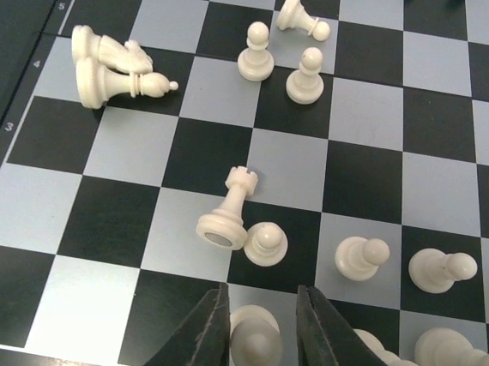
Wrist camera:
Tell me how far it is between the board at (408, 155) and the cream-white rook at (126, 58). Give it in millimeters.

My estimate is 124 millimeters.

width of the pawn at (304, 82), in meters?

My estimate is 0.013 meters.

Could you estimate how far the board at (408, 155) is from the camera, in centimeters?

I'd estimate 13.9 centimeters.

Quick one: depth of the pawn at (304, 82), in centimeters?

13.7 centimeters, roughly.

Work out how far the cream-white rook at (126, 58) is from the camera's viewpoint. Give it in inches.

That's 5.5 inches.

